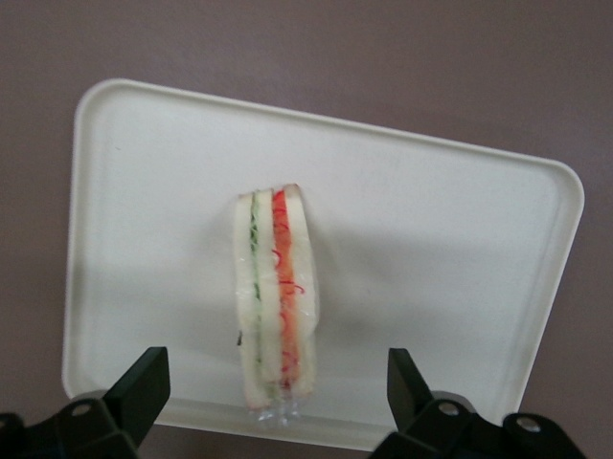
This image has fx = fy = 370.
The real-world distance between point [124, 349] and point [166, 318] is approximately 44 mm.
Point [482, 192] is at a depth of 288 mm.
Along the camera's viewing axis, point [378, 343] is 310 mm out.
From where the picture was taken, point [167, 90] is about 264 mm away.
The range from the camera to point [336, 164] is 280 mm.
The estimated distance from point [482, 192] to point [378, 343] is 147 mm.
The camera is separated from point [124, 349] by 303 mm.
